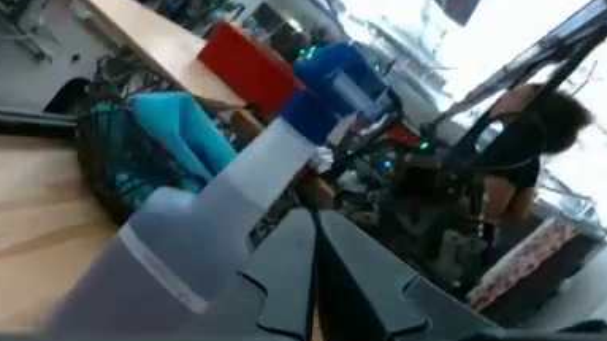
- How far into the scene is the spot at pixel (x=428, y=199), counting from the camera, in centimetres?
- 63.0 centimetres
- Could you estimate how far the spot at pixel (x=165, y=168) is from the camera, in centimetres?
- 53.2 centimetres
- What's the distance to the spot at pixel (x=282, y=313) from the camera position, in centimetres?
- 6.4 centimetres
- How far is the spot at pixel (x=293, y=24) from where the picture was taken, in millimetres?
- 5381 millimetres
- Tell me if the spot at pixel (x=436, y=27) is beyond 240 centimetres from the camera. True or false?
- true
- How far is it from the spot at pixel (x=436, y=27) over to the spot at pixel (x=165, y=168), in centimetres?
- 526.9 centimetres
